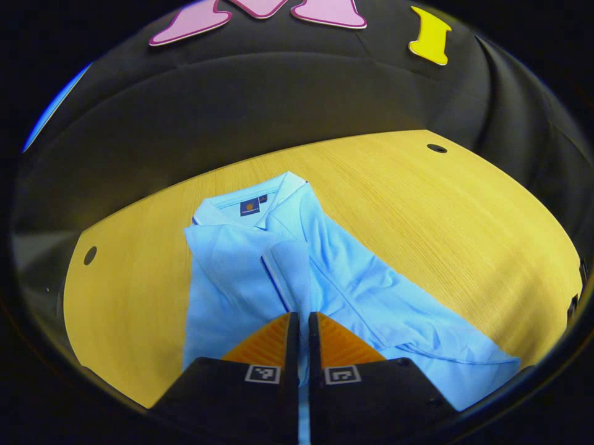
The depth of pixel (291, 112) is 33 cm.
For pixel (317, 289) versus pixel (174, 112), closer to the camera is pixel (317, 289).
The camera is separated from pixel (214, 156) by 36 cm.
Between pixel (255, 342) and pixel (295, 277), the one lying at greater depth is pixel (295, 277).
